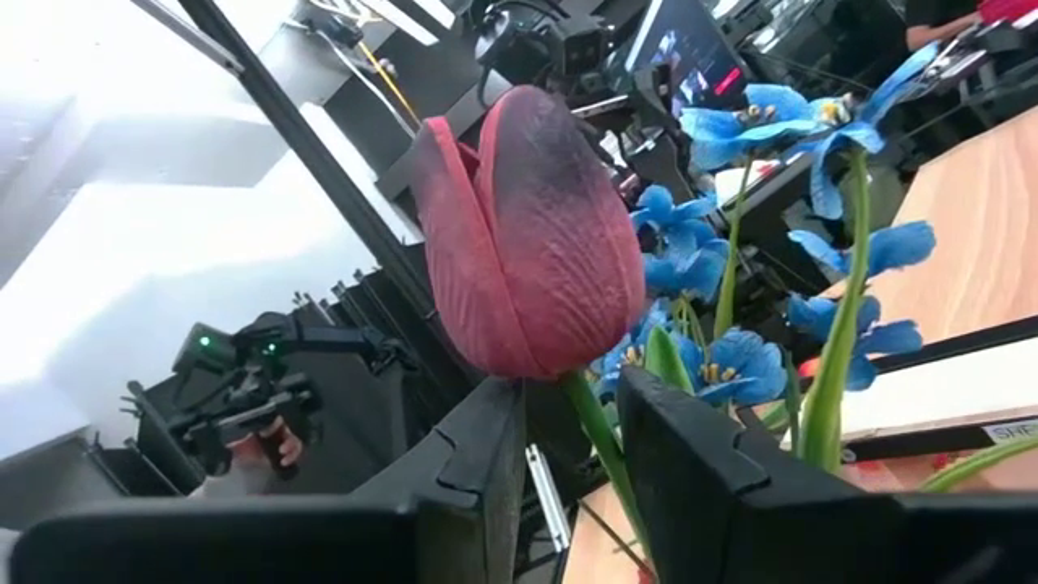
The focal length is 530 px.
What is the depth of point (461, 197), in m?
0.092
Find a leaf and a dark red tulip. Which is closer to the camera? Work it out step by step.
Leaf: at (993, 455), depth ≈ 18.3 cm
Dark red tulip: at (531, 242), depth ≈ 9.2 cm
Comparison: 9.2 < 18.3
Answer: dark red tulip
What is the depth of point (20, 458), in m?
2.782
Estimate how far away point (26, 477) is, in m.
2.743
